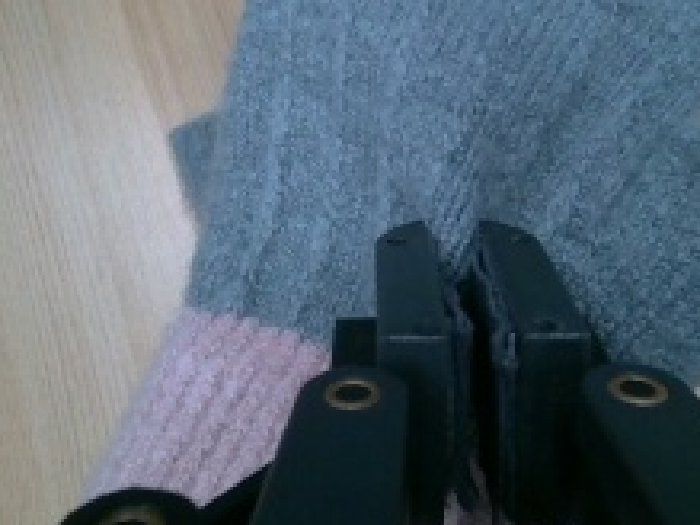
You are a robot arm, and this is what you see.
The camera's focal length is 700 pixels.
**Depth estimate for the spot at pixel (666, 129), please. (Unit: cm) Tell me briefly.**
Around 9.1 cm.

**how far away is the spot at pixel (158, 81) from the camera in this shot
(Unit: cm) Tell me briefly.**
The spot at pixel (158, 81) sits about 21.3 cm away.

**Which has the lower depth value, the spot at pixel (557, 59) or the spot at pixel (167, 104)? Tell me briefly.**
That's the spot at pixel (557, 59).

**Which one's further back, the spot at pixel (346, 142) or the spot at pixel (94, 321)? Tell me briefly.**
That would be the spot at pixel (94, 321).

**What's the depth of the spot at pixel (612, 408) in this frame (cm)? Tell me briefly.**
I'd say 6.5 cm.

**The spot at pixel (158, 81) from the spot at pixel (612, 408), distance (cm)? Tell me briefly.**
roughly 18.3 cm

